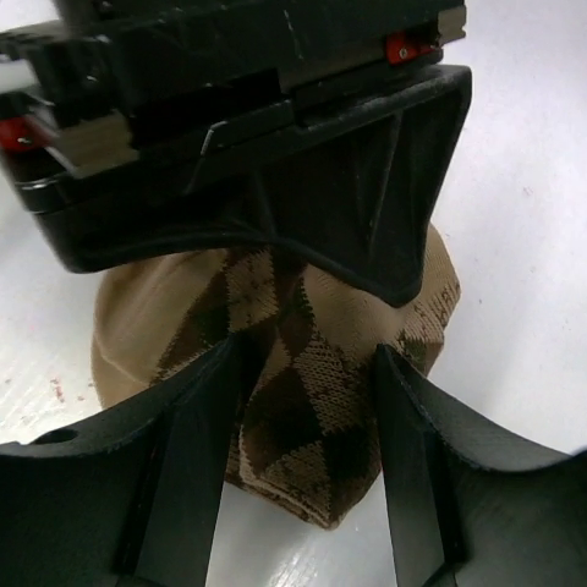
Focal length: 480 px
> Is the fabric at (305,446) less than 5.1 cm away from the gripper tips or not?
Yes.
